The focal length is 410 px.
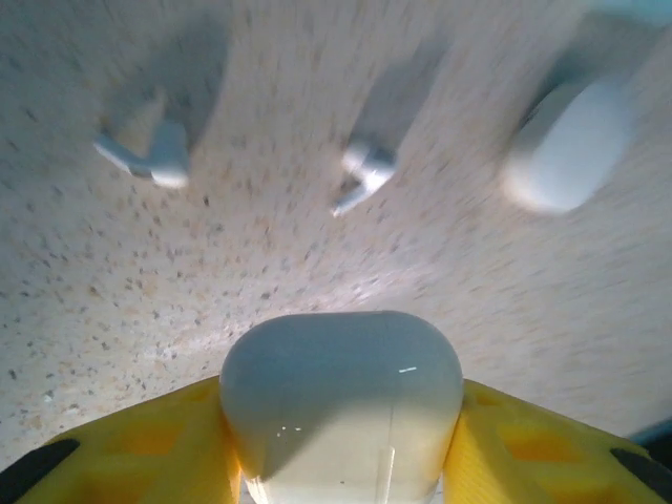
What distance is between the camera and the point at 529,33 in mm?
175

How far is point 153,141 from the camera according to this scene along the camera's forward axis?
0.463 ft

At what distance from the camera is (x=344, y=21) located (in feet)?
0.506

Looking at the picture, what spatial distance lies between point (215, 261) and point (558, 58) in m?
0.177

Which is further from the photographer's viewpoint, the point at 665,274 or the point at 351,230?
the point at 665,274

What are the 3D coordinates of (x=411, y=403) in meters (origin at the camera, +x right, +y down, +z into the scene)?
(0.012, 0.025, 0.067)

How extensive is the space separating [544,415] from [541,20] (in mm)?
174

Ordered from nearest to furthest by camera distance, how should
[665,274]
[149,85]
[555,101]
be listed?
1. [149,85]
2. [555,101]
3. [665,274]

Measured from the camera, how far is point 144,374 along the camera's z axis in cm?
17.7

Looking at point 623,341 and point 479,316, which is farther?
point 623,341

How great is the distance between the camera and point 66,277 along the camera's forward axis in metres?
0.156

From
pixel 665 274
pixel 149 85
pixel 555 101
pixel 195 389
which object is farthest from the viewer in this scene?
pixel 665 274

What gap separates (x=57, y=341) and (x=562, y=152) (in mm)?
221

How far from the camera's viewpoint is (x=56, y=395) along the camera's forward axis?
169 mm

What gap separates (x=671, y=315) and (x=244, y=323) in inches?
10.63

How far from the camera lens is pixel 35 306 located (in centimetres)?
15.6

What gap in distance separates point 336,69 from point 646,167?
17.8 cm

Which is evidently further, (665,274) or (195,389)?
(665,274)

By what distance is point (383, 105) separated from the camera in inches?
6.62

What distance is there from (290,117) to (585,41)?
5.52 inches

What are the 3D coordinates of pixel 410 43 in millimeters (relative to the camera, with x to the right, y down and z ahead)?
(30, -83, 163)

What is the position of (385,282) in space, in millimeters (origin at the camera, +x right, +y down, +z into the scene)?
(24, 15, 196)

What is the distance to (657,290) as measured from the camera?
251 millimetres
